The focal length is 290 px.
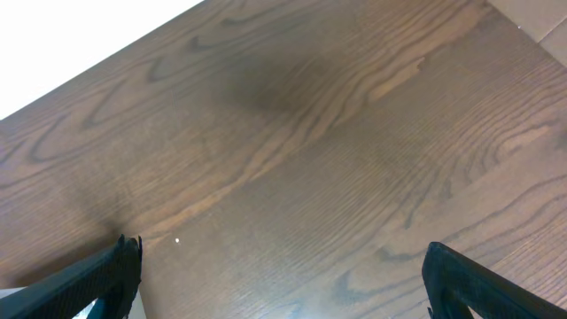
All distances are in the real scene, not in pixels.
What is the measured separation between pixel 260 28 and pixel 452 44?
12.80 inches

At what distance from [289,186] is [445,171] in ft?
0.746

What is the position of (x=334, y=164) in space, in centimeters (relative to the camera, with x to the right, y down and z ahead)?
(8.0, 0.9, 43.3)

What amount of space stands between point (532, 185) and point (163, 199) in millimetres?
535

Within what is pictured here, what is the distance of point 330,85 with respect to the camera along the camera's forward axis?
468mm

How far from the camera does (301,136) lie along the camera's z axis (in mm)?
449

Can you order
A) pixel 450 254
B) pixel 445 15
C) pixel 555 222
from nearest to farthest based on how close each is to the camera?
pixel 450 254, pixel 555 222, pixel 445 15

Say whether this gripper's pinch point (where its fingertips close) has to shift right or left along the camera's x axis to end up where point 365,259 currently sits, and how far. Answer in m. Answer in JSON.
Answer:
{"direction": "right", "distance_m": 0.116}

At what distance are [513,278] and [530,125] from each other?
222 mm

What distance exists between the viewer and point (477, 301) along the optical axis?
0.070 m

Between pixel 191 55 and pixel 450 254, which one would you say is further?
pixel 191 55

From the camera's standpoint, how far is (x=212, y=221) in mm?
427

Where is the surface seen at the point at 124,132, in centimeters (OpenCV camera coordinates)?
(-26.3, -4.3, 48.1)

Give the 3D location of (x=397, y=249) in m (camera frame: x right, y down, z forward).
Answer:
(0.160, 0.125, 0.392)

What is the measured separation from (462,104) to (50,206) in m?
0.671

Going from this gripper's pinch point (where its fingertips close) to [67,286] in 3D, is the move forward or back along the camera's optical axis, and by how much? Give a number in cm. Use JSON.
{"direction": "back", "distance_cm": 2.8}

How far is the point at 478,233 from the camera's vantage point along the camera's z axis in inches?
15.29

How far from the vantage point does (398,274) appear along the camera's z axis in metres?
0.384

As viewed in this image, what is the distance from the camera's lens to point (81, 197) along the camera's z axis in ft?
1.498

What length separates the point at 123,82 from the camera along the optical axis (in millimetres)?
508

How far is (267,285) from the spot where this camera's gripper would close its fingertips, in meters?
0.333

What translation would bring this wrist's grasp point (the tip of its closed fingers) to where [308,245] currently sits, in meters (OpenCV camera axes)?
(0.039, 0.087, 0.310)

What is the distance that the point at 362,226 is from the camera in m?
0.405

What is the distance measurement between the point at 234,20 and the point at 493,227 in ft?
1.729

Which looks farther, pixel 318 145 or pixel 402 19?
pixel 402 19

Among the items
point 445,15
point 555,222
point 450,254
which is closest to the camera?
point 450,254

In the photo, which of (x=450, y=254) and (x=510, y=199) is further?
(x=510, y=199)
